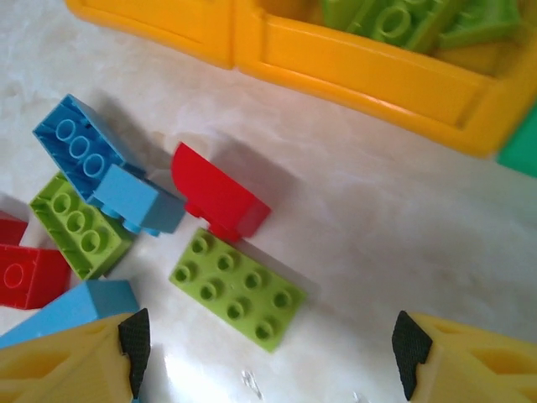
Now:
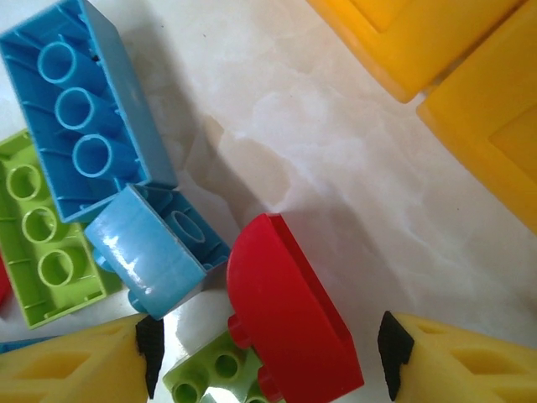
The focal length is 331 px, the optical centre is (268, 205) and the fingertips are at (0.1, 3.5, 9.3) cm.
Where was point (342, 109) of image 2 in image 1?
[222, 97]
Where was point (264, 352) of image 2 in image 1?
[206, 207]
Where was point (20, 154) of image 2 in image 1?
[56, 192]
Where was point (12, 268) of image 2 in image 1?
[65, 253]
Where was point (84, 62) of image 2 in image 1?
[80, 125]
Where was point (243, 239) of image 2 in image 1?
[175, 157]
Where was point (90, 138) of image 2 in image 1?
[91, 157]
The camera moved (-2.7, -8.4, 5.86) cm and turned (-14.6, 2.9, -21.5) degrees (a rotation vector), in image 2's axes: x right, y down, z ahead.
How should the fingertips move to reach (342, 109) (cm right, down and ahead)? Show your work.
Match in image 1: (222, 97)
Lens distortion: small
With the camera's turn undone = (222, 97) rotated by (14.6, -2.9, 21.5) degrees = (264, -21)
Shift in y = -21 - 109 = -130 px
Pixels from centre = -21 - 205 = -226 px
Depth = (focal length * move down - pixels from centre * move ahead) / shift = (331 * (-8.4) - (-226) * 5.86) / (-130) = (-2780.4 - (-1324.36)) / (-130) = -1456.04 / (-130) = 11.2 cm
Right of the camera = (x - centre x) * depth / focal length = (342 - 268) * 11.2 / 331 = 2.5 cm
Down from the camera = (y - centre y) * depth / focal length = (109 - 205) * 11.2 / 331 = -3.2 cm
From the fingertips = (right, down, depth) - fingertips = (2.5, -3.2, 11.2) - (0.1, 3.5, 9.3) = (2.4, -6.7, 1.9) cm
Is that point where the fingertips would close? no
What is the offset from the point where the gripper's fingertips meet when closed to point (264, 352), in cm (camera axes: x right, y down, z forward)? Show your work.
Match in image 1: (206, 207)
Lens distortion: small
With the camera's turn undone = (206, 207) rotated by (14.6, -2.9, 21.5) degrees = (206, 95)
Shift in y = 95 - 352 = -257 px
Pixels from centre = 95 - 205 = -110 px
Depth = (focal length * move down - pixels from centre * move ahead) / shift = (331 * (-8.4) - (-110) * 5.86) / (-257) = (-2780.4 - (-644.6)) / (-257) = -2135.8 / (-257) = 8.3 cm
Right of the camera = (x - centre x) * depth / focal length = (264 - 268) * 8.3 / 331 = -0.1 cm
Down from the camera = (y - centre y) * depth / focal length = (352 - 205) * 8.3 / 331 = 3.7 cm
From the fingertips = (right, down, depth) - fingertips = (-0.1, 3.7, 8.3) - (0.1, 3.5, 9.3) = (-0.2, 0.2, -1.0) cm
Is that point where the fingertips would close? yes
